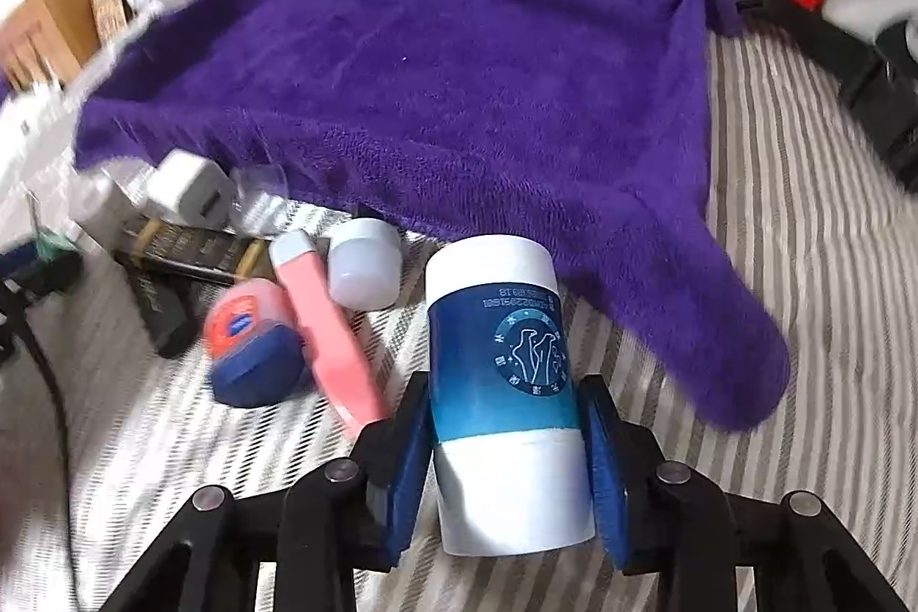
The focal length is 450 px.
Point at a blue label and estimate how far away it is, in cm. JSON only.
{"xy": [503, 397], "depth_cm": 8.9}
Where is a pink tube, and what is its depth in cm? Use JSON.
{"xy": [329, 338], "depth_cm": 12.5}
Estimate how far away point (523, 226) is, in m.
0.128
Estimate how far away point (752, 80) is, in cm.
20.4
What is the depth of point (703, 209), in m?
0.115
